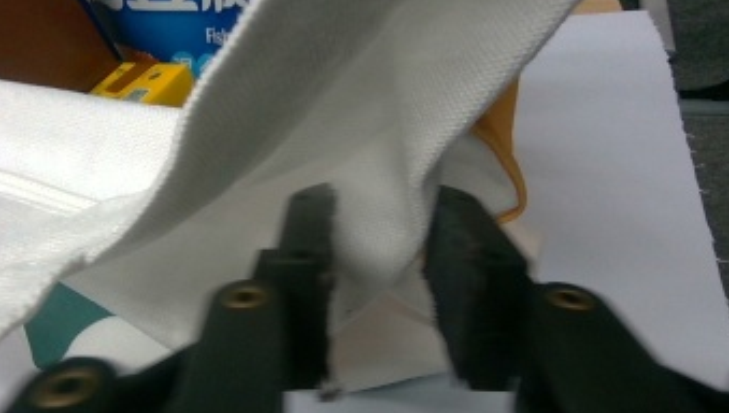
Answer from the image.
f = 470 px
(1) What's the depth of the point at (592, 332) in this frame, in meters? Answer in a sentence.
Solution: The point at (592, 332) lies at roughly 0.064 m from the camera.
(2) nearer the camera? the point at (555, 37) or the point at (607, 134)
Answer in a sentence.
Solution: Between the point at (555, 37) and the point at (607, 134), the one more in the foreground is the point at (607, 134).
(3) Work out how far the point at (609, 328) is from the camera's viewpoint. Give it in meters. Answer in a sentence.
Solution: From the lens, the point at (609, 328) is about 0.065 m away.
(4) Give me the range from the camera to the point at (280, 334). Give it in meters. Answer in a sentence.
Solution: The z-distance from the camera to the point at (280, 334) is 0.061 m.
